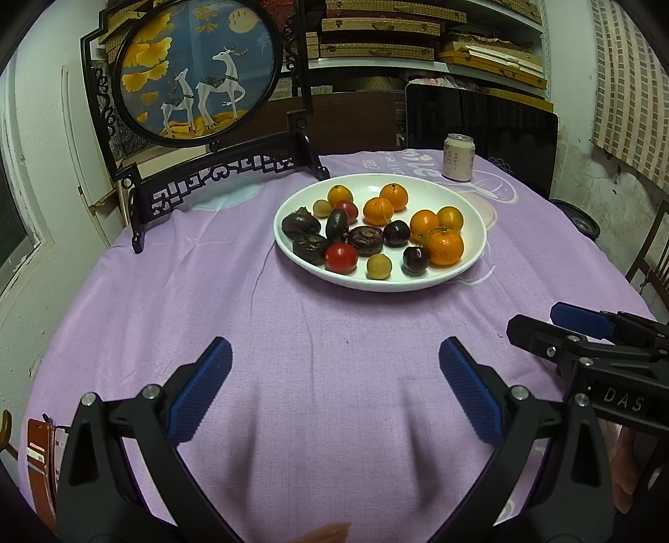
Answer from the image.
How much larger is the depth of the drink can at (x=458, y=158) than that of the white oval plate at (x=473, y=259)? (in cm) 20.6
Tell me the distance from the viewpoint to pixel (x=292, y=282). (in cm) 26.2
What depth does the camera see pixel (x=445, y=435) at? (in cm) 13.6
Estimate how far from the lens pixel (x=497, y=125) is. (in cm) 94.3
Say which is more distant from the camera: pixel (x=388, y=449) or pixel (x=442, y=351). pixel (x=388, y=449)
